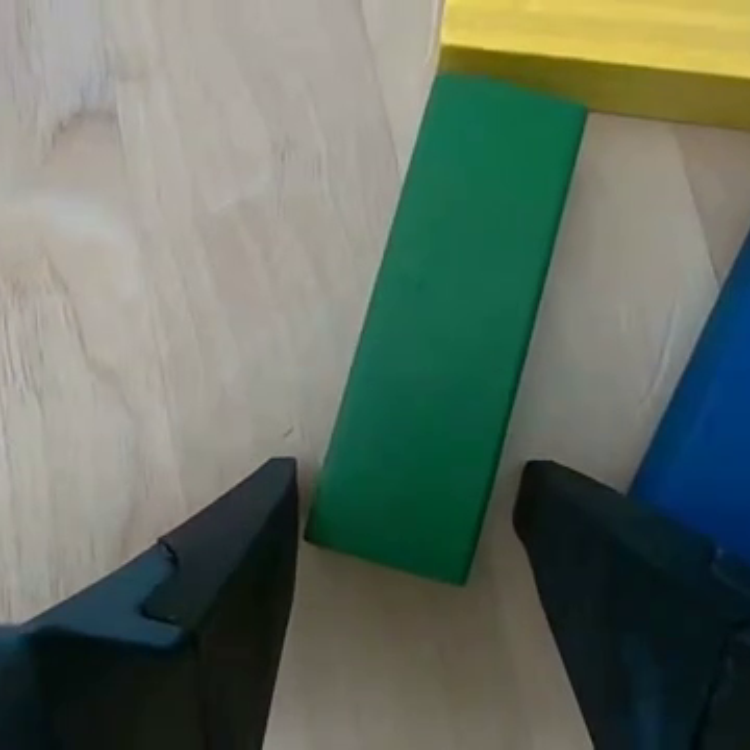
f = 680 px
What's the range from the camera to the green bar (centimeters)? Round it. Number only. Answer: 10
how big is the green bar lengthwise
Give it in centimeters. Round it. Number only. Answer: 7
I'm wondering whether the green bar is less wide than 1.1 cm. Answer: No
